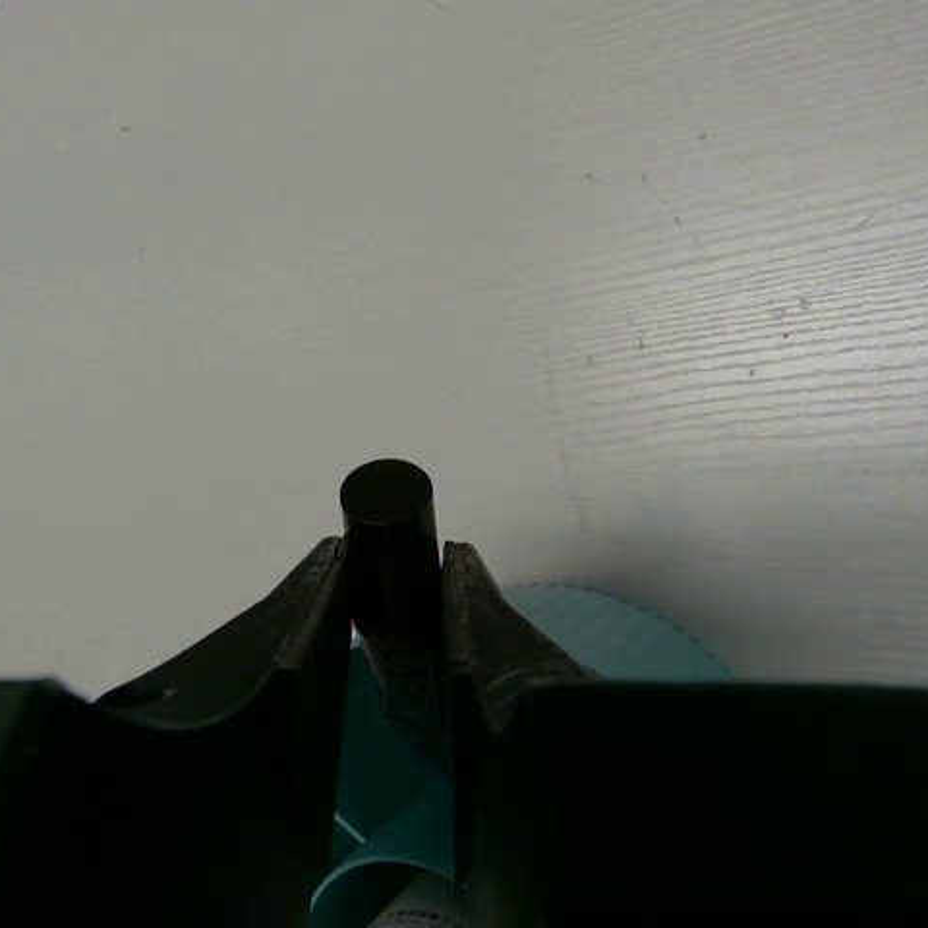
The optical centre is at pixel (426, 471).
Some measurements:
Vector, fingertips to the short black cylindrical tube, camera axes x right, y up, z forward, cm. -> -0.1, 1.1, -2.3
